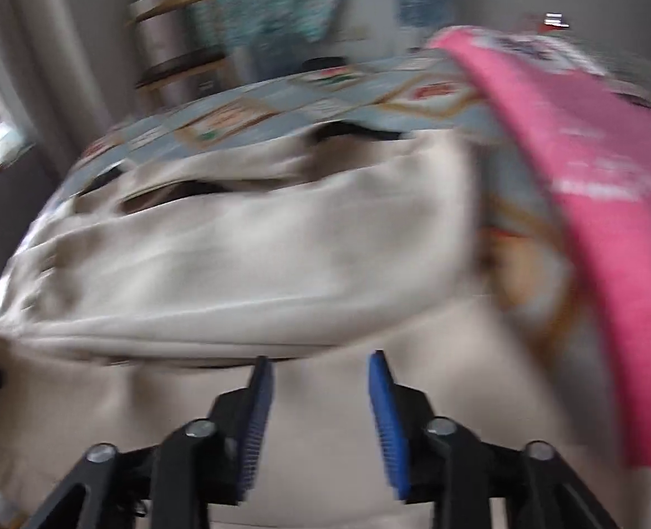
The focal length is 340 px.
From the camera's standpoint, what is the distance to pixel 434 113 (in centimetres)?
35.2

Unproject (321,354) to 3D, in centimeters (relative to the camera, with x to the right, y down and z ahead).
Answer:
(-0.2, 4.5, 16.7)

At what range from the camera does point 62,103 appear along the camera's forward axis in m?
1.226

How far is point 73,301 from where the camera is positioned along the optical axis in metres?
0.238

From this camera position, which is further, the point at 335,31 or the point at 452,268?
the point at 335,31

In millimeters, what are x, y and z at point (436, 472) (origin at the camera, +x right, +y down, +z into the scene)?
(25, 46, 63)

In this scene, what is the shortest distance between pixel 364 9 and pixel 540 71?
1512 millimetres

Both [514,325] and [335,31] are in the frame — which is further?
[335,31]

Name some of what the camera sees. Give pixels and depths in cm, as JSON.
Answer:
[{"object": "jacket", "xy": [239, 259], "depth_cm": 23.4}]

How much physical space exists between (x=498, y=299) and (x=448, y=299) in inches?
1.51

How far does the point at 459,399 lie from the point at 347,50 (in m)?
1.979

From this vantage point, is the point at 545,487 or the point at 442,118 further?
the point at 442,118

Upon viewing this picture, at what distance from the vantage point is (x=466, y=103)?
0.347 meters

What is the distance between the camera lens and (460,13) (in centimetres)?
137.7

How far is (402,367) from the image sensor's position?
0.154 meters

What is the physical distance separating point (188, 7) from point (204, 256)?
6.351 feet

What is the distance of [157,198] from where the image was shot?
0.290 meters

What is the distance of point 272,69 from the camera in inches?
62.47
